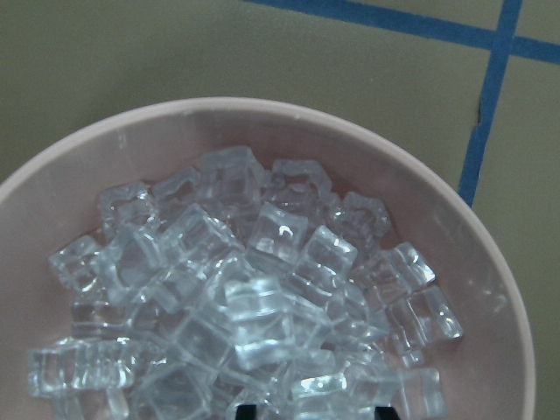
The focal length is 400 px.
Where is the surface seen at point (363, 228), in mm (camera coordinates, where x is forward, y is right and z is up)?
(173, 35, -9)

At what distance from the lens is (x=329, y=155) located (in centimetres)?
14.9

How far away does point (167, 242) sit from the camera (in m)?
0.164

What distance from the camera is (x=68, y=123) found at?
0.212m

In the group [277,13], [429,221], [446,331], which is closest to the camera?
[429,221]

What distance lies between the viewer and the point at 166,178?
0.175 meters

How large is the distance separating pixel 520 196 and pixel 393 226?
0.327 feet

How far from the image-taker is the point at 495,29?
0.694 feet

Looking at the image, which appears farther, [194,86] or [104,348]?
[194,86]

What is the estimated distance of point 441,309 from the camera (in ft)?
0.560

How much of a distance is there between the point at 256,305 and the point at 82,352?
0.281 ft

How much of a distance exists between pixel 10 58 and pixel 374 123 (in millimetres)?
192

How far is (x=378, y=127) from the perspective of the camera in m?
0.217

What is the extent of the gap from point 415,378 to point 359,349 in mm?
27

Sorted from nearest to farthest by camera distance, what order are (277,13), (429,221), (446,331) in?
(429,221), (446,331), (277,13)

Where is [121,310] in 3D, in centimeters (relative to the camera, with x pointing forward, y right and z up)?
(17.2, -6.8, -4.3)

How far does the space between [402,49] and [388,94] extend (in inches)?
0.94

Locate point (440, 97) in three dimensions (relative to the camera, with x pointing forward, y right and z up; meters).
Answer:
(0.216, 0.085, 0.059)

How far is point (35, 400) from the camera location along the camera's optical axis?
0.171 meters

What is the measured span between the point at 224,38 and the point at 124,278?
0.423 ft

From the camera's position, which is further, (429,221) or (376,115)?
(376,115)

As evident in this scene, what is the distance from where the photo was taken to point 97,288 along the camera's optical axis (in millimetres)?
168

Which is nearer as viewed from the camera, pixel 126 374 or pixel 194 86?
pixel 126 374
